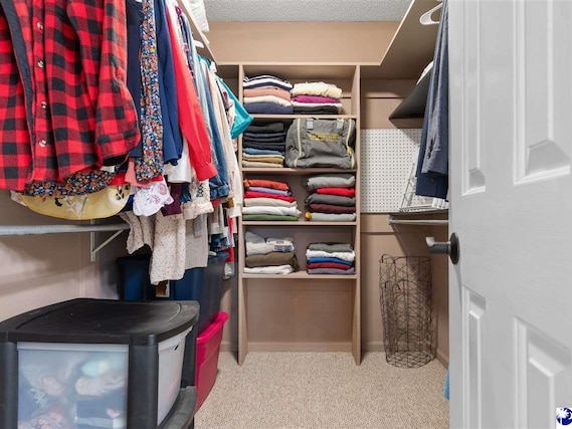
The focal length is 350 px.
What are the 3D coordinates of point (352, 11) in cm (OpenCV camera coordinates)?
(44, -134, 232)

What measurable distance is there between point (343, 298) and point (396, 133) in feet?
3.99

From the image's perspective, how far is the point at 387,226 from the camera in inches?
95.9

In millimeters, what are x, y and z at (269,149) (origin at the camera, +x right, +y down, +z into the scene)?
(-101, -417, 2259)

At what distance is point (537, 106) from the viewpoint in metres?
0.46

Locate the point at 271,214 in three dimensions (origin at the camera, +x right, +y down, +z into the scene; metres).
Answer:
(-0.09, 0.00, 2.23)

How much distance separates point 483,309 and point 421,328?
1.88 m

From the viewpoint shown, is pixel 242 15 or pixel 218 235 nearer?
pixel 218 235

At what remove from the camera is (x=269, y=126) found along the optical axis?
225 cm

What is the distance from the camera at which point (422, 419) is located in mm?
1552

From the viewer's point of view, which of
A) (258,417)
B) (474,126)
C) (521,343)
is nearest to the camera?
(521,343)

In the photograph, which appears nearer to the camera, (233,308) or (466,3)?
(466,3)

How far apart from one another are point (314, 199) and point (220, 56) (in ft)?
3.93

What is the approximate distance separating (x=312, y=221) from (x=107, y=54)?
5.26 ft

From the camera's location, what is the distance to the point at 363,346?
2433 millimetres

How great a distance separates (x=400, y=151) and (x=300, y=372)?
62.1 inches

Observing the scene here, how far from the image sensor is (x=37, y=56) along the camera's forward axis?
84cm

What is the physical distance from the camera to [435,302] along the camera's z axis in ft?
7.52

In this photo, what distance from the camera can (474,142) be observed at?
0.67 meters

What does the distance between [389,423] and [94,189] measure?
1.50 metres

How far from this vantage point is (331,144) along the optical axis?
216 cm

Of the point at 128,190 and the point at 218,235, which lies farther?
the point at 218,235

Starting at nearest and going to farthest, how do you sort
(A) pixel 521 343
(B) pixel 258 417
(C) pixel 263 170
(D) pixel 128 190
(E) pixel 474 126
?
(A) pixel 521 343
(E) pixel 474 126
(D) pixel 128 190
(B) pixel 258 417
(C) pixel 263 170
